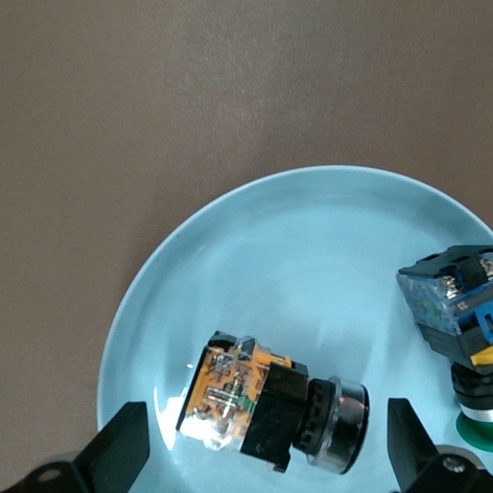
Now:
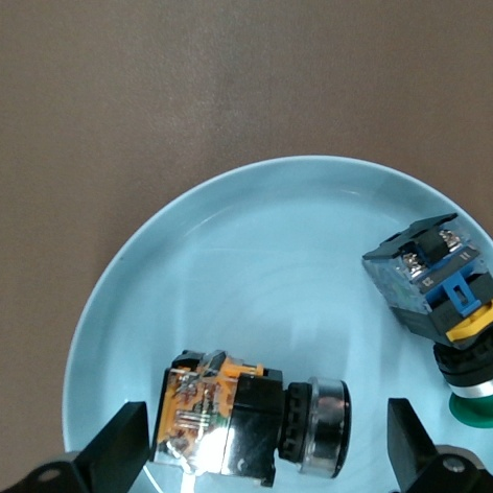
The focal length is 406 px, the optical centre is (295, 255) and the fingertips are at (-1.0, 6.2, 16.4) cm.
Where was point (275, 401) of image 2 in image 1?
[299, 393]
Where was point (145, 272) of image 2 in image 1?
[191, 253]
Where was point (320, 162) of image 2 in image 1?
[372, 175]
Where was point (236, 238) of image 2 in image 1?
[280, 234]
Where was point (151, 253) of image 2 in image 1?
[201, 236]
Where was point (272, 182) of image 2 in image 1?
[323, 186]
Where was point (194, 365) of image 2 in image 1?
[228, 346]
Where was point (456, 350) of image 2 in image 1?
[477, 374]
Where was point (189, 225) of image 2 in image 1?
[239, 215]
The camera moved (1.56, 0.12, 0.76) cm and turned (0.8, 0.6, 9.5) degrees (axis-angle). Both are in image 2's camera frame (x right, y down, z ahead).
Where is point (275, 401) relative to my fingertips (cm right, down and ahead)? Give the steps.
Match in image 1: (299, 393)
Lens distortion: small
Corrected for the turn = (299, 393) rotated by (-0.8, -0.6, -9.5) degrees = (318, 397)
Disparity in x = 318 - 275 = 43 px
Pixels from centre = 318 - 295 = 23 px
Depth = (focal length * move right - pixels from centre * move ahead) / disparity = (406 * 1.56 - 23 * 0.76) / 43 = (633.36 - 17.48) / 43 = 615.88 / 43 = 14.3 cm
Right of the camera = (x - centre x) * depth / focal length = (275 - 295) * 14.3 / 406 = -0.7 cm
Down from the camera = (y - centre y) * depth / focal length = (401 - 255) * 14.3 / 406 = 5.1 cm
From the fingertips = (right, down, depth) - fingertips = (-0.7, 5.1, 14.3) - (-1.0, 6.2, 16.4) = (0.3, -1.1, -2.1) cm
Would the fingertips close on that exact spot? maybe
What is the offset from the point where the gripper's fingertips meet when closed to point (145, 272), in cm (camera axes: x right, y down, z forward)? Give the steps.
Match in image 1: (191, 253)
Lens distortion: small
Corrected for the turn = (191, 253) rotated by (-0.8, -0.6, -9.5) degrees = (188, 276)
Disparity in x = 188 - 145 = 43 px
Pixels from centre = 188 - 295 = -107 px
Depth = (focal length * move right - pixels from centre * move ahead) / disparity = (406 * 1.56 - (-107) * 0.76) / 43 = (633.36 - (-81.32)) / 43 = 714.68 / 43 = 16.6 cm
Right of the camera = (x - centre x) * depth / focal length = (145 - 295) * 16.6 / 406 = -6.1 cm
Down from the camera = (y - centre y) * depth / focal length = (272 - 255) * 16.6 / 406 = 0.7 cm
From the fingertips = (right, down, depth) - fingertips = (-6.1, 0.7, 16.6) - (-1.0, 6.2, 16.4) = (-5.1, -5.5, 0.2) cm
Would the fingertips close on that exact spot? no
